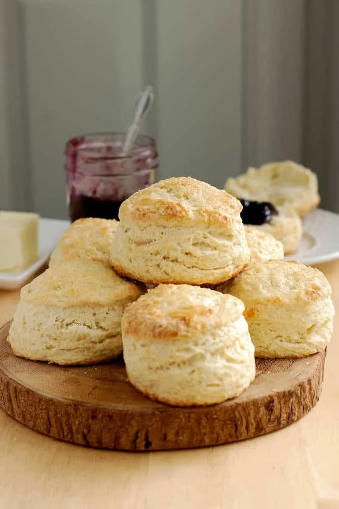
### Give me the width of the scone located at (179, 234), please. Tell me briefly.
Just about 2.6 inches.

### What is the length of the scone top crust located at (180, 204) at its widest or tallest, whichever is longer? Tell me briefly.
Looks like 2.4 inches.

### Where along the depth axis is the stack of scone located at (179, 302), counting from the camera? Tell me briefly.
Looks like 21.4 inches.

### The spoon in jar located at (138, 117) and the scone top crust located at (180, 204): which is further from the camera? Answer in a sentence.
I'd go with the spoon in jar.

